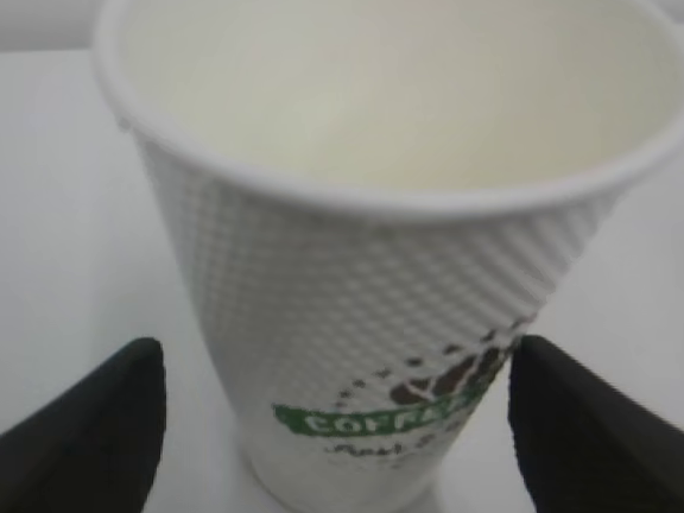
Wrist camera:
> I'd like to know the distance between the spot at pixel (181, 470) and the cup near (399, 258). Tell me briefly.
Roughly 11.2 cm.
> How far does the cup near (399, 258) lie from the point of view of this shot? Tell me briefly.
Roughly 6.4 cm.
> Is the spot at pixel (99, 99) in front of the spot at pixel (181, 470), as seen from the camera?
no
